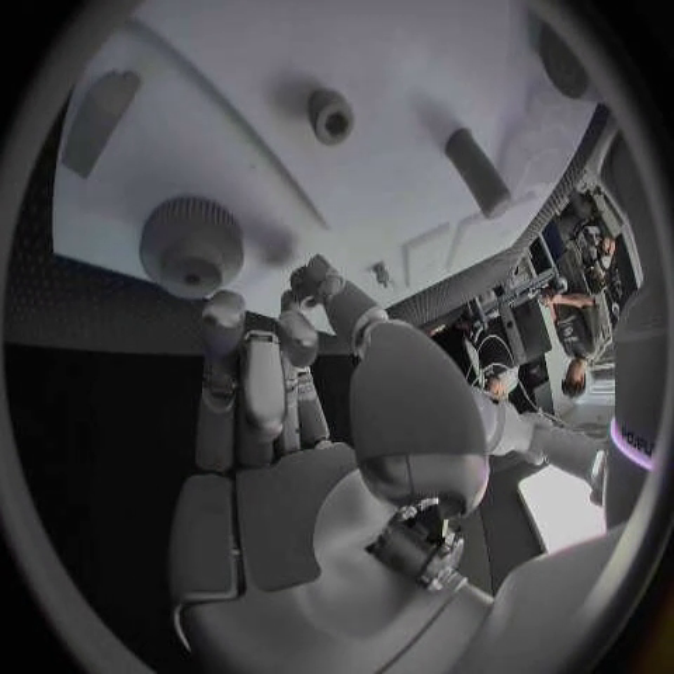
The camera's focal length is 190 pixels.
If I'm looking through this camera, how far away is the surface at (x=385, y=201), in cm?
10.1 cm
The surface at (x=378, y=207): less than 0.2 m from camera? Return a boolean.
True
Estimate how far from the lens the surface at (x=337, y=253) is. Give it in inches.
6.0 in
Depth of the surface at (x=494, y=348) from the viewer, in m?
1.000 m
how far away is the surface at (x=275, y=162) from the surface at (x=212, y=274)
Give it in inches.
2.3 in
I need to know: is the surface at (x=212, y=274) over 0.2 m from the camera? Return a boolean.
False
